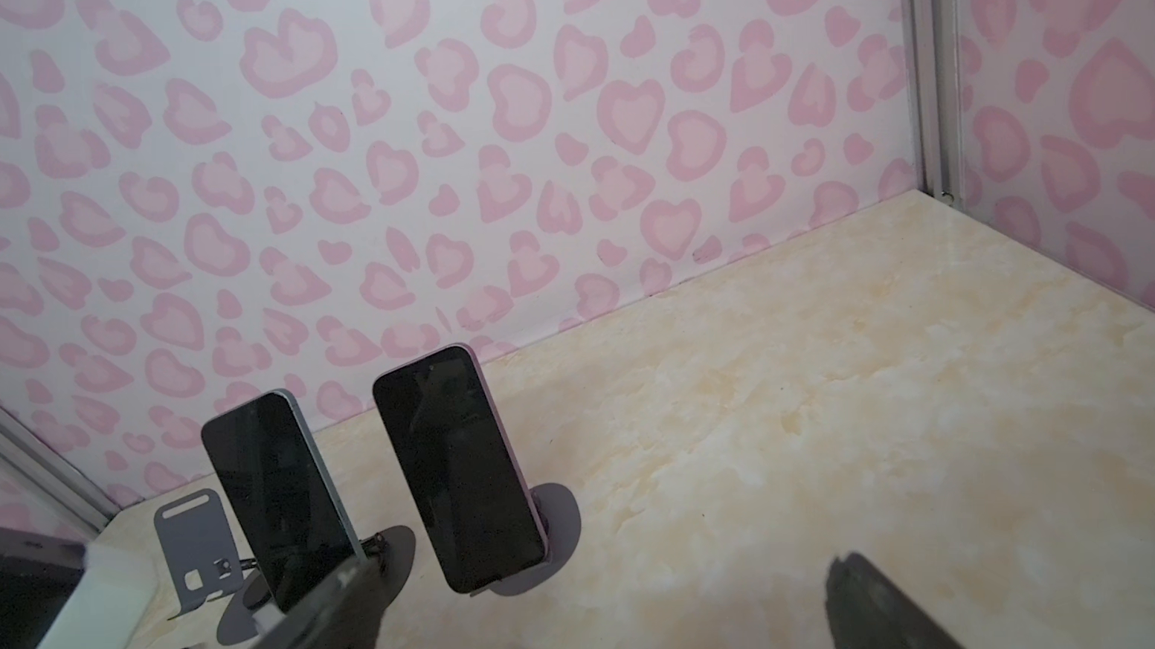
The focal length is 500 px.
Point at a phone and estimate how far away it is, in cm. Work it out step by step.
Pixel: (433, 395)
Edge pixels: (417, 360), (505, 578)
Size in the image = sqrt((505 - 417)^2 + (578 - 360)^2) = 235 px
Physical size ≈ 14.5 cm
Depth = focal length * physical size / size in the image = 500 * 14.5 / 235 = 30.9 cm
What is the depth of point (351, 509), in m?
0.50
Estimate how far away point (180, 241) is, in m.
0.57
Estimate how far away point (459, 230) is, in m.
0.58
